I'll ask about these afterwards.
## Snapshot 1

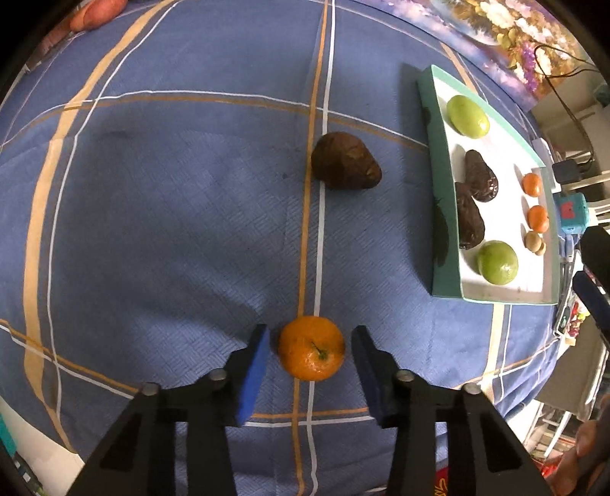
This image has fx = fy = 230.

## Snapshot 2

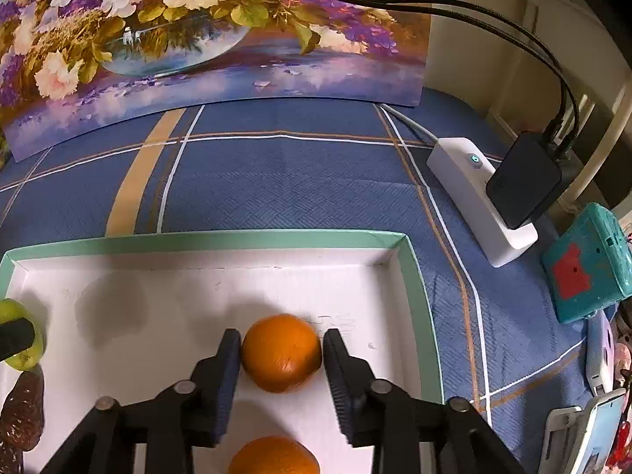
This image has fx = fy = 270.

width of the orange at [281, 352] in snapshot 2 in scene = 3.3 cm.
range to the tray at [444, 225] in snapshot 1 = 14.5 cm.
